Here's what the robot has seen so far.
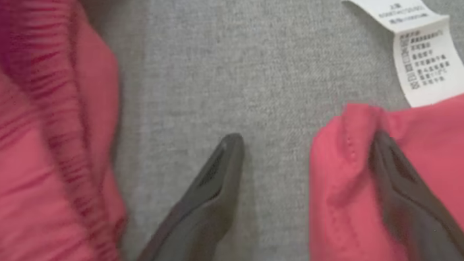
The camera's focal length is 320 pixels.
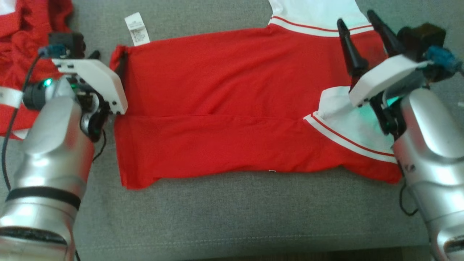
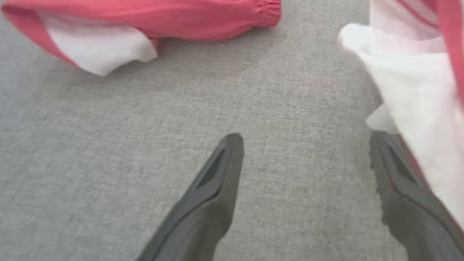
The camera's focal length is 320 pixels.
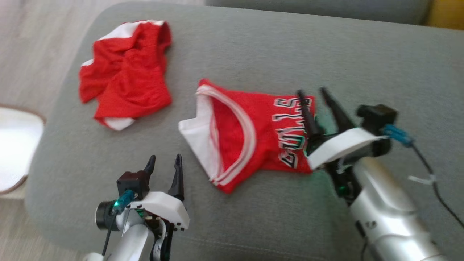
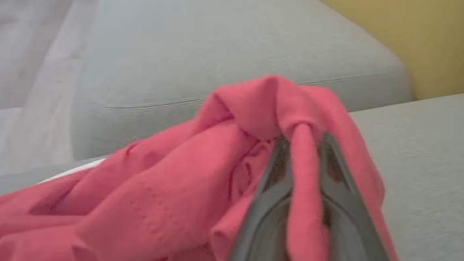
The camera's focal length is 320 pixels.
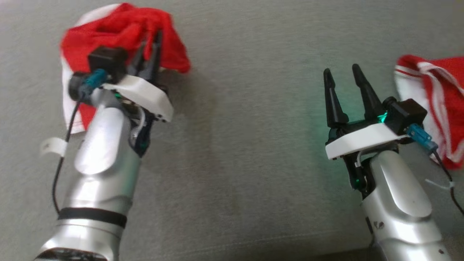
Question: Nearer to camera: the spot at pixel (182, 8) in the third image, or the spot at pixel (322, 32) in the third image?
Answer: The spot at pixel (182, 8) in the third image.

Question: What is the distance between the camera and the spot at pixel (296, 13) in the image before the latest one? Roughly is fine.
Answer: 66 centimeters.

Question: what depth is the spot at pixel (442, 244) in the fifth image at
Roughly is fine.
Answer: 20 centimeters.

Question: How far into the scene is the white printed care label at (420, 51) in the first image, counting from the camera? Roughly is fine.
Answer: 10 centimeters.

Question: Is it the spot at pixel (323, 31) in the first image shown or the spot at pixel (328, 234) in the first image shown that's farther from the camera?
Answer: The spot at pixel (323, 31) in the first image shown.

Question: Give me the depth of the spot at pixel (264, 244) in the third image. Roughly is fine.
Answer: 13 centimeters.

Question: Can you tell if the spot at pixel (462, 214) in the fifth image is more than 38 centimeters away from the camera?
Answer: Nope.

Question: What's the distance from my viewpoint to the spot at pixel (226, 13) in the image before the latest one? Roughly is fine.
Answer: 63 centimeters.

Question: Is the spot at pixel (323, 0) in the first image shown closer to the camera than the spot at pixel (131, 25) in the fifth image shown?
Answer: Yep.

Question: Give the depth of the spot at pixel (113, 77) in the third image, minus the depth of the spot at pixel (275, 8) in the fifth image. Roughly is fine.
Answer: -49 centimeters.

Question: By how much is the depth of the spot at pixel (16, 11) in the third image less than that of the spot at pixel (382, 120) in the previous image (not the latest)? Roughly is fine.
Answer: 17 centimeters.

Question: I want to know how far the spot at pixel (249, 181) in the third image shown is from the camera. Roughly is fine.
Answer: 15 centimeters.

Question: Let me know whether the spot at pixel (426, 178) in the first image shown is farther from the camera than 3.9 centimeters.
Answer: Yep.

